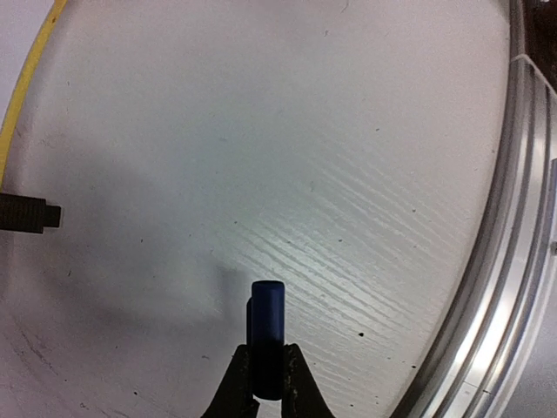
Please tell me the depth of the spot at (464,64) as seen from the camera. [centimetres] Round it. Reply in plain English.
Looking through the camera, the spot at (464,64) is about 18 centimetres away.

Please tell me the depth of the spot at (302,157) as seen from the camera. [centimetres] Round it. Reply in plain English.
Looking through the camera, the spot at (302,157) is about 14 centimetres away.

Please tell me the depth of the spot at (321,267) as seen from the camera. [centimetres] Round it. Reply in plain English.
Looking through the camera, the spot at (321,267) is about 13 centimetres away.

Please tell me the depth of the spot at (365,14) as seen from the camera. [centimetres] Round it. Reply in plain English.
Looking through the camera, the spot at (365,14) is about 16 centimetres away.

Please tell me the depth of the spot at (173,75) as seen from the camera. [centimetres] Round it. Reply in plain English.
Looking through the camera, the spot at (173,75) is about 13 centimetres away.

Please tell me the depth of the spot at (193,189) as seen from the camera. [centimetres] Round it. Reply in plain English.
Looking through the camera, the spot at (193,189) is about 12 centimetres away.

